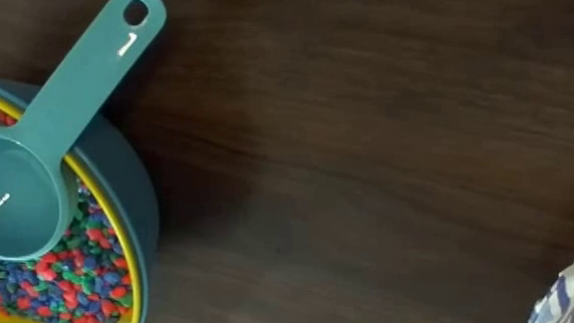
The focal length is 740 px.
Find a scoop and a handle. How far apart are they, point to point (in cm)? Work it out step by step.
Scoop: pixel (4, 184), depth: about 33.3 cm
Handle: pixel (110, 46), depth: about 29.8 cm
Difference in the image plane: about 7.9 cm
Depth difference = 33.3 - 29.8 = 3.5 cm
Total distance = sqrt(difference in the image plane^2 + depth difference^2) = sqrt(7.9^2 + 3.5^2) = 8.6 cm
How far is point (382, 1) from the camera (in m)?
0.315
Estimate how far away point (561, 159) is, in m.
0.329
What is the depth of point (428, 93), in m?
0.331
